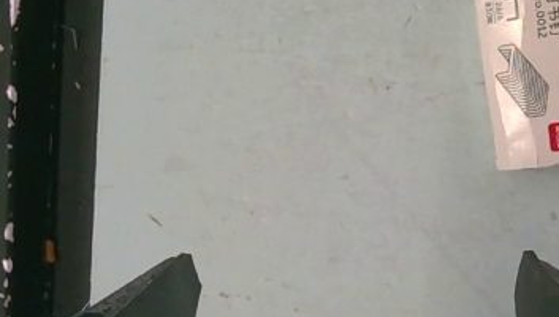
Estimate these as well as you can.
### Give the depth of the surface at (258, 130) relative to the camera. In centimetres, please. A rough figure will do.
Around 24 cm

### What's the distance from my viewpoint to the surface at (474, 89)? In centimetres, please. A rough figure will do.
Around 22 cm

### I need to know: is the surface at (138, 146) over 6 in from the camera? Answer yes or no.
Yes

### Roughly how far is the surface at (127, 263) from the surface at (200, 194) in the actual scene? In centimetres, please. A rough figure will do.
Around 4 cm

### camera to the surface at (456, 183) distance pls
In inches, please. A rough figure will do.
Around 9 in

